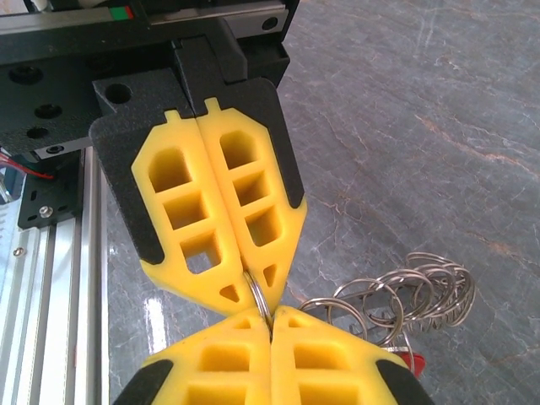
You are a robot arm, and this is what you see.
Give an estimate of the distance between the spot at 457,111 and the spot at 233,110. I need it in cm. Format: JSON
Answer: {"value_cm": 39.4}
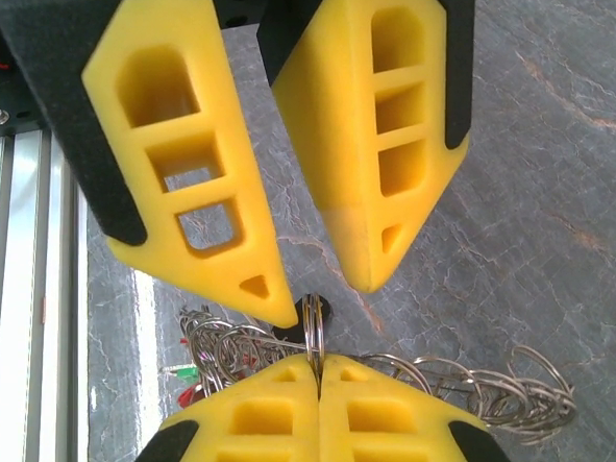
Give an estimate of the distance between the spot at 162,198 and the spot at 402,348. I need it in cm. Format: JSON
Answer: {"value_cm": 23.3}
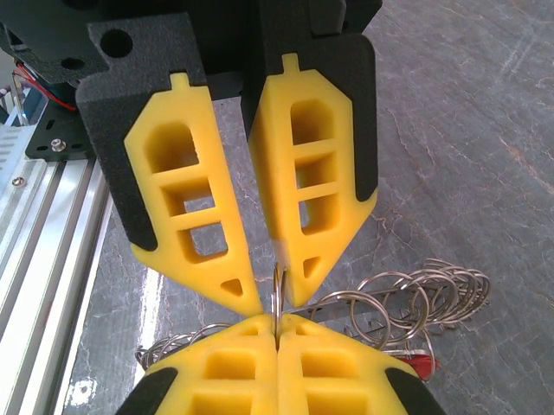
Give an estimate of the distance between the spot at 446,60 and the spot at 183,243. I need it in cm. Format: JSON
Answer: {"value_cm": 45.4}
